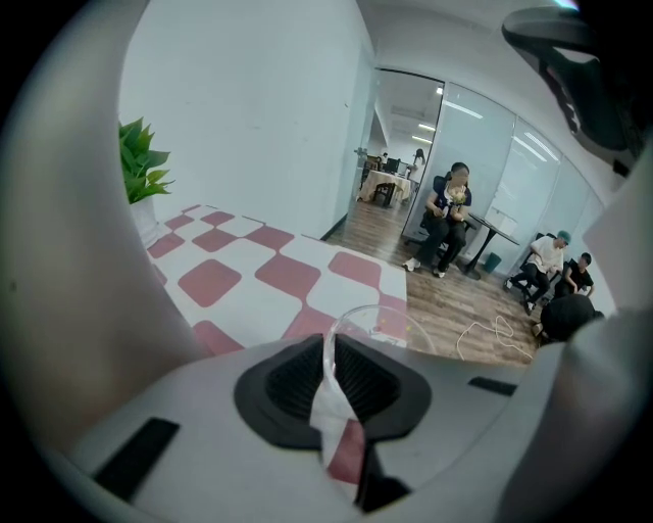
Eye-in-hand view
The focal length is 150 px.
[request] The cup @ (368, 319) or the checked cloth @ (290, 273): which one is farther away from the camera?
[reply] The checked cloth.
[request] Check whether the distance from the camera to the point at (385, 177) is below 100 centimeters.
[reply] Nope.
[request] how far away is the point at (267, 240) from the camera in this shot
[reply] Roughly 27.3 centimeters.
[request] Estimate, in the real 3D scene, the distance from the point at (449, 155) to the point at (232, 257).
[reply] Roughly 248.2 centimeters.
